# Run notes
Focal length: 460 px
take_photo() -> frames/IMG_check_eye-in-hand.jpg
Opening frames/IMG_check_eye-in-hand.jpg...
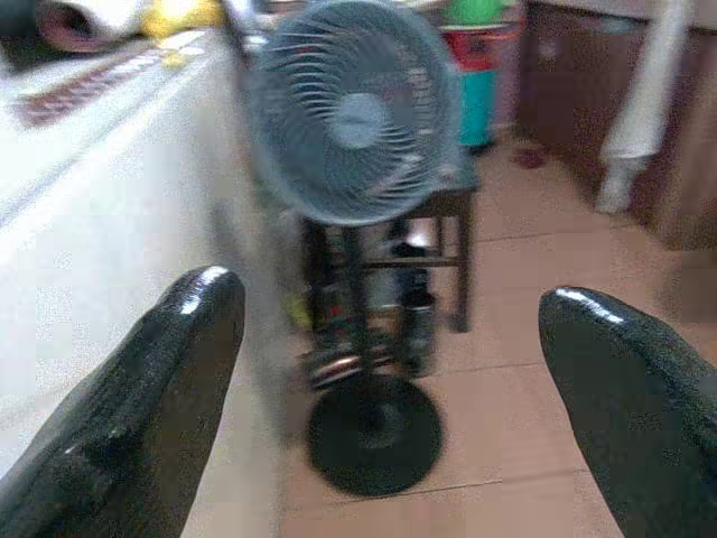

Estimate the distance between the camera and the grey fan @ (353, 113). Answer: Roughly 49.3 cm.
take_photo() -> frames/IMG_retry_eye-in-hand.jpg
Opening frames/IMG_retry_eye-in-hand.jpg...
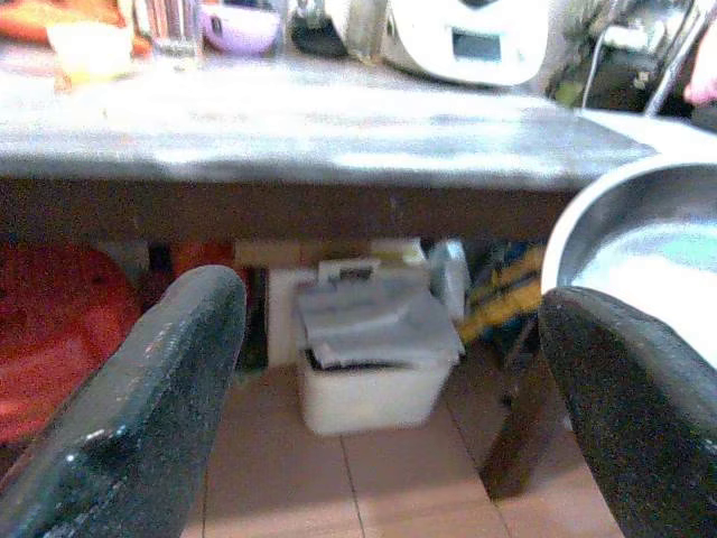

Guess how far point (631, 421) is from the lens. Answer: I'd say 7.1 cm.
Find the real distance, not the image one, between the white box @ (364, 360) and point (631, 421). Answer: approx 79.2 cm
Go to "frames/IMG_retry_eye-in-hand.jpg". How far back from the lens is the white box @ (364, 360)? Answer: Somewhere near 84.7 cm.
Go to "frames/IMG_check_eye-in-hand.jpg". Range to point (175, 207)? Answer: Somewhere near 48.1 cm.
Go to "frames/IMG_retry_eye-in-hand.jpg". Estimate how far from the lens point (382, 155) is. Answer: I'd estimate 41.8 cm.
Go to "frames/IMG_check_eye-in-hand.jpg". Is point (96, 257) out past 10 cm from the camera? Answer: Yes
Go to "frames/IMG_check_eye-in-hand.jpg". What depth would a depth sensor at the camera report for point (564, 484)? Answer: Its depth is about 82.2 cm.
